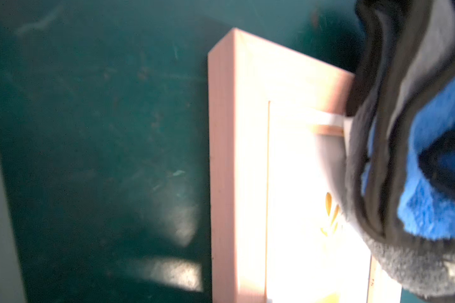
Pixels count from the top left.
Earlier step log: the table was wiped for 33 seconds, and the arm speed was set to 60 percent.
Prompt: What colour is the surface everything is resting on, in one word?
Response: Green

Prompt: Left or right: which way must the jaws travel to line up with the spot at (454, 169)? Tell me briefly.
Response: Right, as far as I can tell.

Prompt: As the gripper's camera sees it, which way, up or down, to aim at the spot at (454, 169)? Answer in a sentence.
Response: That's a move up.

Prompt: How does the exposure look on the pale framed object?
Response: Bright and overexposed

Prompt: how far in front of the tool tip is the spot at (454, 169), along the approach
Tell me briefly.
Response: 0.026 m from the fingertips.

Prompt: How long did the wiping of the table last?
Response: 33 seconds

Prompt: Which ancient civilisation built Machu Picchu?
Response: Machu Picchu was built by the Inca civilisation in the 15th century.

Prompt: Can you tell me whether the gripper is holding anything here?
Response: No gripper fingers can be clearly made out, so I can't tell whether it is holding anything.

